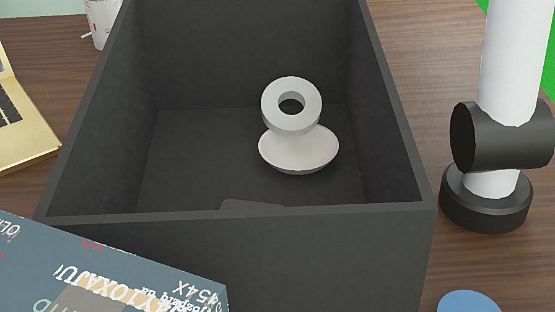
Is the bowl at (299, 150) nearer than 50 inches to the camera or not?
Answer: Yes.
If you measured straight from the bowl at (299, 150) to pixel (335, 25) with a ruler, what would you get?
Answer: 6.1 inches.
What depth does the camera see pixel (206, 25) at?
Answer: 27.2 inches.
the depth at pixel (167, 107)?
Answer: 30.0 inches.
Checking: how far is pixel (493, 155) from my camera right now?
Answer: 20.7 inches.
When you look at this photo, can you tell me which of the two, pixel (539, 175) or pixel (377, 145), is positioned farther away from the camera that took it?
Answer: Pixel (539, 175).
